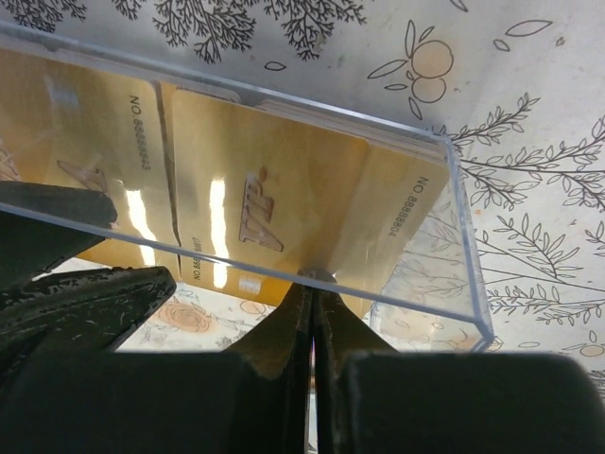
Estimate how far from the lens the point at (173, 219) is.
[1] 0.133 meters
[2] 0.253 meters
-> 1
please estimate depth for the point at (308, 144)
[1] 0.113 meters
[2] 0.074 meters
-> 1
Which is the far one, the point at (367, 75) or the point at (79, 181)?
[1] the point at (79, 181)
[2] the point at (367, 75)
-> 1
Straight-line distance, the point at (79, 181) to the point at (127, 280)?
[1] 0.051 meters
[2] 0.014 meters
[3] 0.026 meters
[4] 0.097 meters
-> 1
Estimate how far from the lens the point at (478, 242) is.
[1] 0.205 meters
[2] 0.095 meters
[3] 0.140 meters
-> 3
